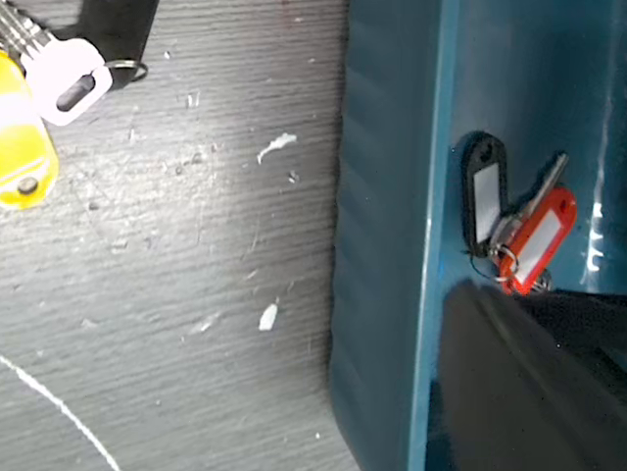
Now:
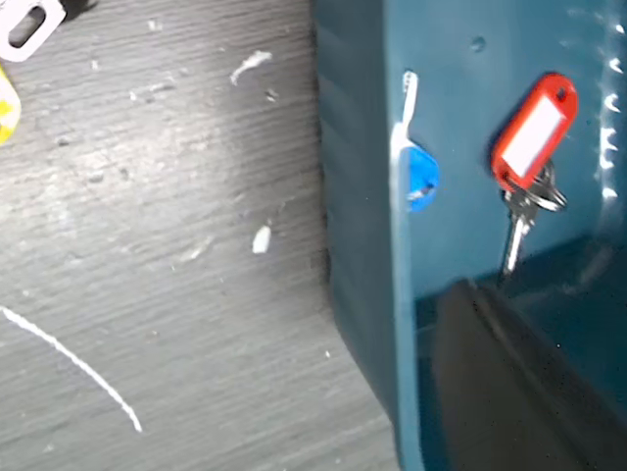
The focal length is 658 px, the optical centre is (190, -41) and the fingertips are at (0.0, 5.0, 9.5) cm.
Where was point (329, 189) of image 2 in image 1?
[339, 272]
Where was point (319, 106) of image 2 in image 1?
[338, 191]
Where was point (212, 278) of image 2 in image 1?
[217, 351]
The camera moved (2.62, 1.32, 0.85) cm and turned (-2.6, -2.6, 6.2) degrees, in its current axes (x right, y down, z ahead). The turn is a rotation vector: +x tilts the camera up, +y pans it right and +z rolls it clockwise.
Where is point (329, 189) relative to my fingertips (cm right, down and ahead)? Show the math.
Same point in image 1: (339, 272)
Lens distortion: small
With the camera's turn undone = (339, 272) rotated by (2.6, 2.6, -6.2) degrees = (399, 221)
Shift in x = 399 - 329 = 70 px
Pixels from centre = 399 - 190 = 209 px
Depth = (focal length × move right - pixels from centre × move ahead) / shift = (658 × 2.62 - 209 × 0.85) / 70 = (1723.96 - 177.65) / 70 = 1546.31 / 70 = 22.1 cm
Right of the camera ≈ 4.7 cm
Down from the camera ≈ 7.2 cm
From the fingertips = (right, down, depth) - fingertips = (4.7, 7.2, 22.1) - (0.0, 5.0, 9.5) = (4.7, 2.2, 12.6) cm
Would the fingertips close on that exact spot? no
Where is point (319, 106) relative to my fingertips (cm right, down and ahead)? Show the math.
Same point in image 1: (338, 191)
Lens distortion: small
With the camera's turn undone = (338, 191) rotated by (2.6, 2.6, -6.2) degrees = (390, 142)
Shift in x = 390 - 319 = 71 px
Pixels from centre = 390 - 190 = 200 px
Depth = (focal length × move right - pixels from centre × move ahead) / shift = (658 × 2.62 - 200 × 0.85) / 71 = (1723.96 - 170) / 71 = 1553.96 / 71 = 21.9 cm
Right of the camera ≈ 4.3 cm
Down from the camera ≈ 4.6 cm
From the fingertips = (right, down, depth) - fingertips = (4.3, 4.6, 21.9) - (0.0, 5.0, 9.5) = (4.3, -0.4, 12.4) cm
Would the fingertips close on that exact spot? no
